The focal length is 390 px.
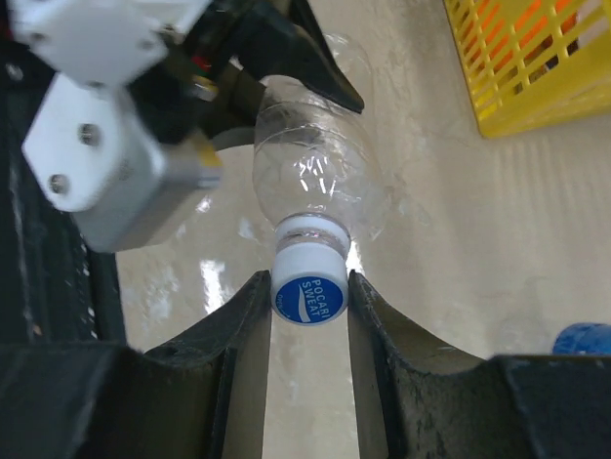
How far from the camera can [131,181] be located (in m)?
0.096

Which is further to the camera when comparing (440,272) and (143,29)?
(440,272)

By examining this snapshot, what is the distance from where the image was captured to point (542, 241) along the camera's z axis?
16.08 inches

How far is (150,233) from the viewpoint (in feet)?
0.382

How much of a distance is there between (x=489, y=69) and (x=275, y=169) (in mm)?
292

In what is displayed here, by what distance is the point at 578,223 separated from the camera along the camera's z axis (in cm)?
41.0

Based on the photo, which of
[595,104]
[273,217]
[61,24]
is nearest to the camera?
[61,24]

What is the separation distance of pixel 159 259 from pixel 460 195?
329 mm

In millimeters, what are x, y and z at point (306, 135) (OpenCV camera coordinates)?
(1, -44, 179)

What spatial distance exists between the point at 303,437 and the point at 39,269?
0.322 metres

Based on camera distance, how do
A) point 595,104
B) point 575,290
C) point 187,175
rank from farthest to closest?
point 575,290
point 595,104
point 187,175

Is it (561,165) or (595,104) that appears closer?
(595,104)

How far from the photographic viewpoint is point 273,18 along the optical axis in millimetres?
128

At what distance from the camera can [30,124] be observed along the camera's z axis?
414mm

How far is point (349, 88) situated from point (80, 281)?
34.6 cm

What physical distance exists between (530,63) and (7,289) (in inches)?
20.81

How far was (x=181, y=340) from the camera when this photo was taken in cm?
8.2

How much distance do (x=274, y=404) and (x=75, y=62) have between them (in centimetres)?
9.1

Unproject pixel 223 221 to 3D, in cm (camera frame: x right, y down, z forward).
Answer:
(-8.8, -0.9, 41.1)

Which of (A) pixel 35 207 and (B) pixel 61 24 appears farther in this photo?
(A) pixel 35 207

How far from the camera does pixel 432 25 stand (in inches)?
17.08

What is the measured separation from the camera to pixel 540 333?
398mm

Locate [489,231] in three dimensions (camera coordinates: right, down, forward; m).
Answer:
(0.199, 0.003, 0.410)
